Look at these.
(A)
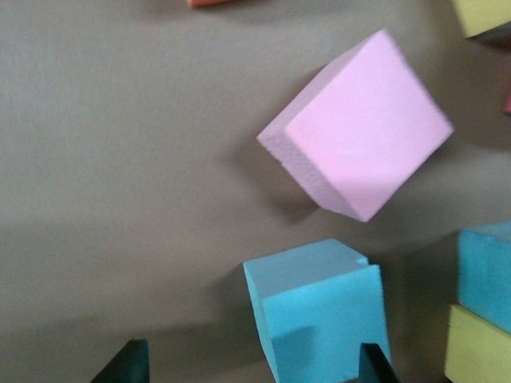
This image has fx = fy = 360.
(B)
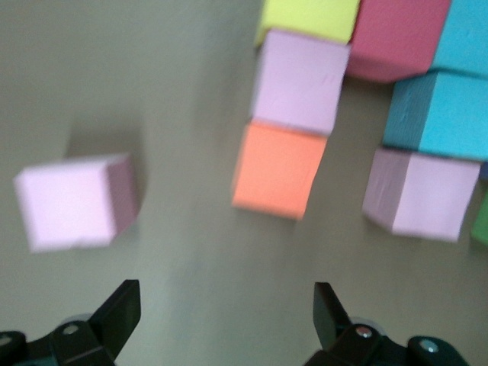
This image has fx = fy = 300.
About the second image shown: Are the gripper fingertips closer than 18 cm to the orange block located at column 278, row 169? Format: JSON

{"estimate": true}

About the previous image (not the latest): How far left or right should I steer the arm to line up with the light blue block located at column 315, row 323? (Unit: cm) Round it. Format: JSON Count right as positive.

{"right_cm": 3}

